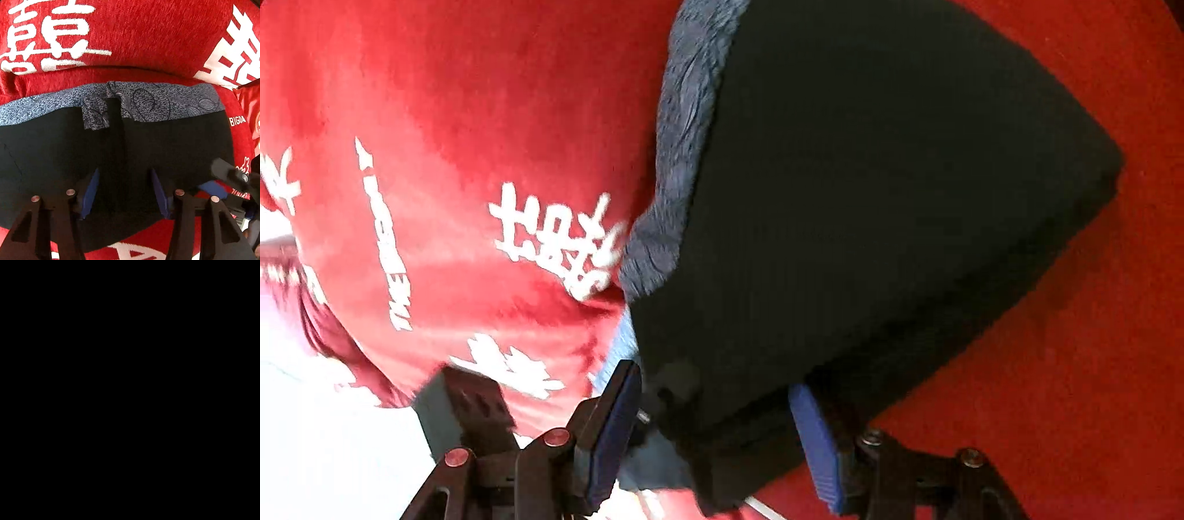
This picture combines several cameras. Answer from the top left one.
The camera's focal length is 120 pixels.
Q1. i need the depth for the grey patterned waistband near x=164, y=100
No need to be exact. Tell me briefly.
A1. Maybe 0.15 m.

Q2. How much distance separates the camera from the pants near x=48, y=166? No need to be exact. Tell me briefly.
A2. Depth: 0.11 m.

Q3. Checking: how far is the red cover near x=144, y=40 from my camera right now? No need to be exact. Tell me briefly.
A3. Roughly 0.14 m from the viewpoint.

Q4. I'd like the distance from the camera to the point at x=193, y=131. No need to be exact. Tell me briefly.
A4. Roughly 0.15 m.

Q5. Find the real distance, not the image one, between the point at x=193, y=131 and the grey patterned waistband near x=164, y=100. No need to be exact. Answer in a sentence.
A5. I'd say 0.06 m.

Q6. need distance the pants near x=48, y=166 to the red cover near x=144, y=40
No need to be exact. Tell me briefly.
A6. About 0.20 m.

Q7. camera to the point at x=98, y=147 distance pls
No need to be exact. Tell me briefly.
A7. Roughly 0.13 m from the viewpoint.

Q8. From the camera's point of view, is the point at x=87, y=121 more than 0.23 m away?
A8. no

